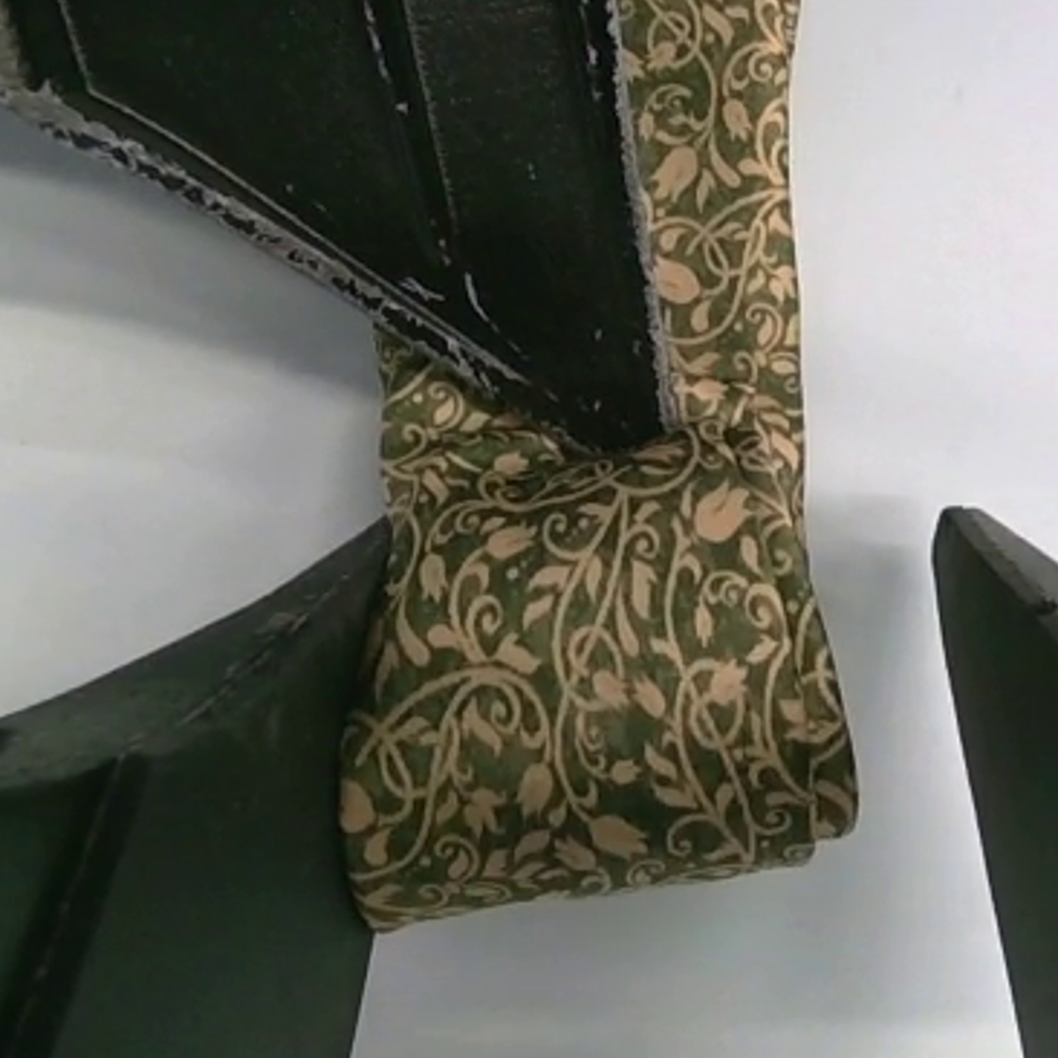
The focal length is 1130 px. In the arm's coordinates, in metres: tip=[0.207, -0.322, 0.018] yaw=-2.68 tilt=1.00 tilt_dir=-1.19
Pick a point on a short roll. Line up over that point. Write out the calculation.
Short roll: pixel (605, 718)
Where the gripper would land: (686, 542)
Gap right in the picture ≈ -0.012 m
Gap up in the picture ≈ -0.018 m
Picture right, in the arm's axes = (cos(yaw), sin(yaw)) = (cos(-2.68), sin(-2.68)) = (-0.895, -0.445)
Picture up, in the arm's axes = (-sin(yaw), cos(yaw)) = (0.445, -0.895)
Move = gap right × picture right + gap up × picture up = -0.012 × (-0.895, -0.445) + (-0.018) × (0.445, -0.895) = (0.003, 0.021) m
New position = tip + move = (0.207, -0.322) + (0.003, 0.021) = (0.210, -0.301) m
Length of the move = √(0.003² + 0.021²) = 0.021 m
Lined up before moving (within 0.02 m)? 0.021 ≥ 0.02, so no
